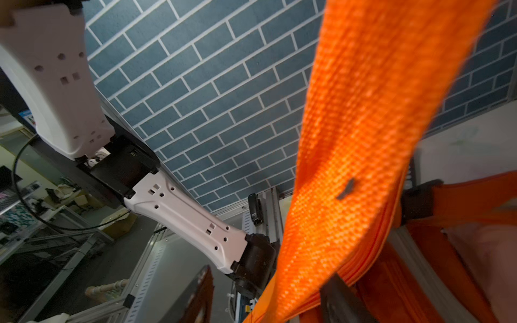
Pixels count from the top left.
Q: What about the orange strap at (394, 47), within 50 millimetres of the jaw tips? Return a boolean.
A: False
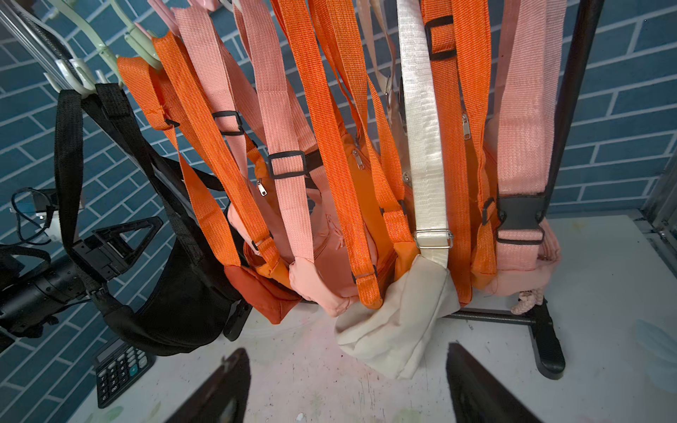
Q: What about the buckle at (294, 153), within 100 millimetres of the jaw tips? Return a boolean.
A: False
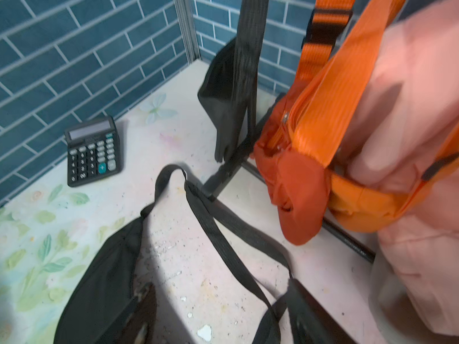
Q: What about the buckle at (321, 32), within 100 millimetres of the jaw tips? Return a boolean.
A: False
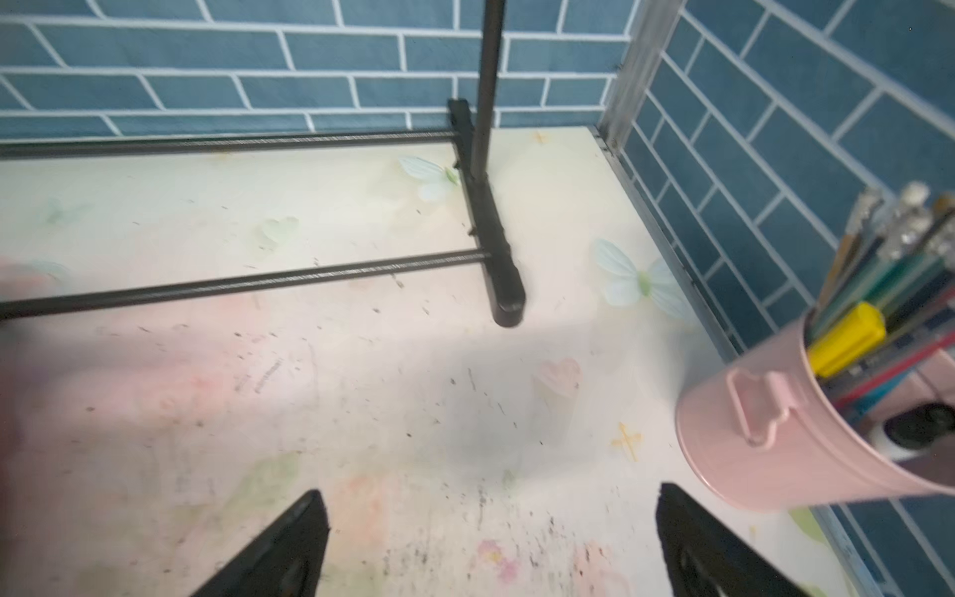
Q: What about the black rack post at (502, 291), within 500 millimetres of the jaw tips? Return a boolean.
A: True
